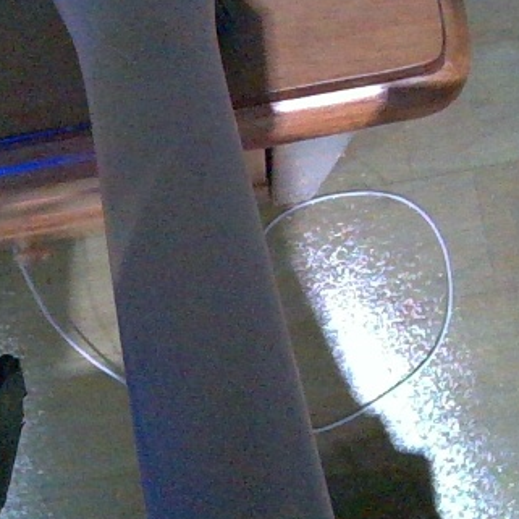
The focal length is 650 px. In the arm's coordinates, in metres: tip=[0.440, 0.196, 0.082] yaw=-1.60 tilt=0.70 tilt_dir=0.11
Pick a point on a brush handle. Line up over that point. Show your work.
Brush handle: at (181, 248)
Spot straight below the gripper: (278, 381)
Gap right in the picture ≈ -0.014 m
Gap up in the picture ≈ 0.019 m
Picture right, in the arm's axes = (cos(yaw), sin(yaw)) = (cos(-1.60), sin(-1.60)) = (-0.029, -1.000)
Picture up, in the arm's axes = (-sin(yaw), cos(yaw)) = (1.000, -0.029)
Move = gap right × picture right + gap up × picture up = -0.014 × (-0.029, -1.000) + 0.019 × (1.000, -0.029) = (0.019, 0.013) m
Goal = tip + move = (0.440, 0.196) + (0.019, 0.013) = (0.459, 0.209) m
Length of the move = √(0.019² + 0.013²) = 0.023 m
Already lined up (within 0.02 m)? 0.023 ≥ 0.02, so no
